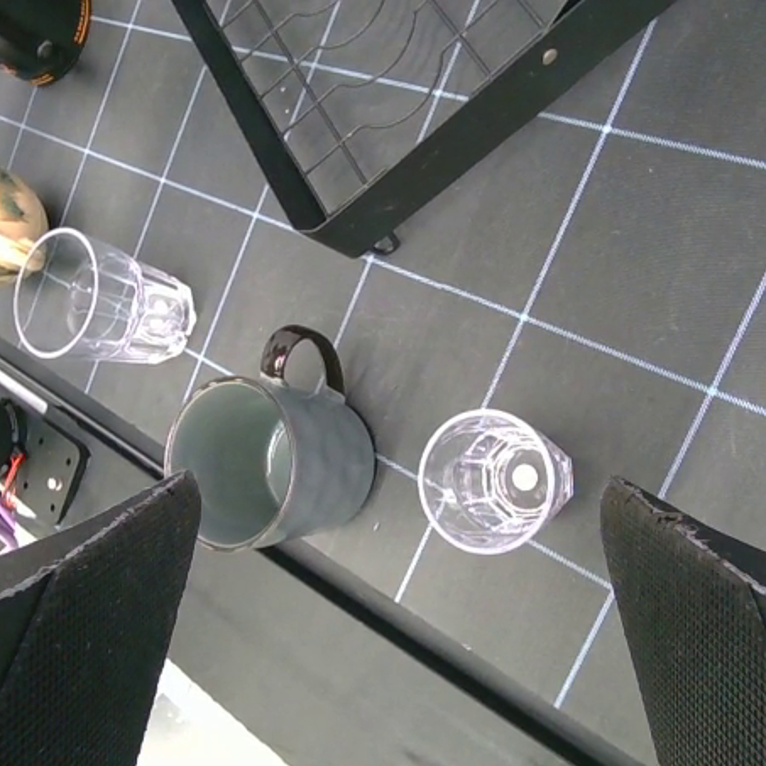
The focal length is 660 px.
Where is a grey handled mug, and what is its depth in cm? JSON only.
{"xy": [269, 447], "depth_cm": 42.7}
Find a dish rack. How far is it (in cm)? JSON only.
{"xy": [364, 102], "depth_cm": 42.4}
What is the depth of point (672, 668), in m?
0.11
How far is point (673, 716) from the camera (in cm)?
10.8
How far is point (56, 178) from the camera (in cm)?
57.1
